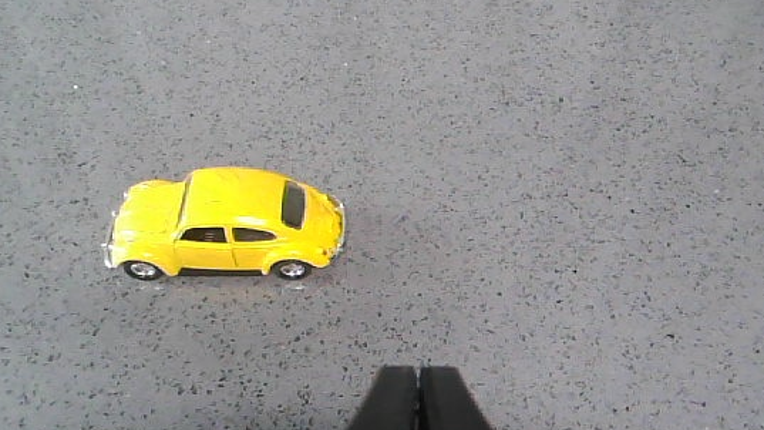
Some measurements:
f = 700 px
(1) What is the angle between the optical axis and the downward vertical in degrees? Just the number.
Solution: 38
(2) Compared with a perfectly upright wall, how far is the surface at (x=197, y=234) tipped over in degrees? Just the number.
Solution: 19
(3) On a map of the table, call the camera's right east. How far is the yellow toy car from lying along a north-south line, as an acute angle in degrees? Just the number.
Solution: 87
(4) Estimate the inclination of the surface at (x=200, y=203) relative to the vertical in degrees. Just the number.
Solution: 76
